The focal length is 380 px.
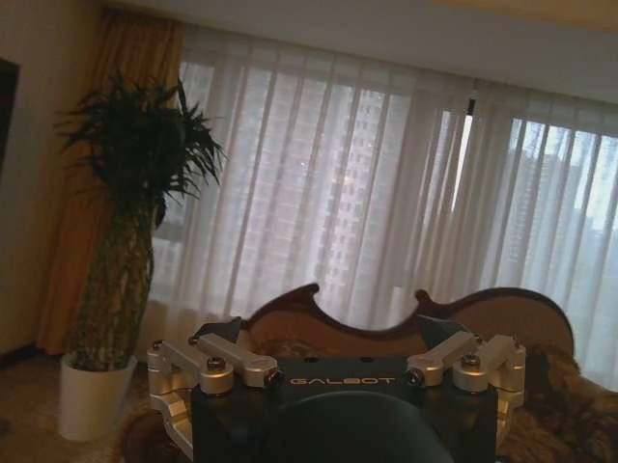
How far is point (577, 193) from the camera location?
254.2 centimetres

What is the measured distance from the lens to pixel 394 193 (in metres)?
2.552

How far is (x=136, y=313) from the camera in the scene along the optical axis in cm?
184.1

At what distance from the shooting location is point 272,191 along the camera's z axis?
257.1 centimetres

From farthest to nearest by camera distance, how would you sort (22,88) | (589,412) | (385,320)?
(385,320) → (22,88) → (589,412)

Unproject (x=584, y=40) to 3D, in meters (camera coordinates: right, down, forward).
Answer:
(1.239, -0.883, 1.701)

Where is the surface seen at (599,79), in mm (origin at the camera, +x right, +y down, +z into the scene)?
(1550, -837, 2020)

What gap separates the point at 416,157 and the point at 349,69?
2.457 feet

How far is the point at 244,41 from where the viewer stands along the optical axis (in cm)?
258.5

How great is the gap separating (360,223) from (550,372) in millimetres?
1346

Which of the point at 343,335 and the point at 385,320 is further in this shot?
the point at 385,320

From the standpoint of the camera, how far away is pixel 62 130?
230.2 centimetres

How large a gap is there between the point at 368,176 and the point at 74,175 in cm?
191.8

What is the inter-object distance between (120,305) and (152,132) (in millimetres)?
822

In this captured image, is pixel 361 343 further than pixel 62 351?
No

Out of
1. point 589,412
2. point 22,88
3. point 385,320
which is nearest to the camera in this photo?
point 589,412

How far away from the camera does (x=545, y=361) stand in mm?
1646

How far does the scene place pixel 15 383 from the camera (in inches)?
83.32

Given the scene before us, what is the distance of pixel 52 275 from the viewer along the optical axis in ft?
7.955

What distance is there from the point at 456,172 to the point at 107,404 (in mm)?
2430

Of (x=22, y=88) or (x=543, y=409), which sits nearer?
(x=543, y=409)

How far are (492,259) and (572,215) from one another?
61.3 centimetres

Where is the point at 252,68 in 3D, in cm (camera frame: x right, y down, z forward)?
(-39.2, -114.7, 258.7)
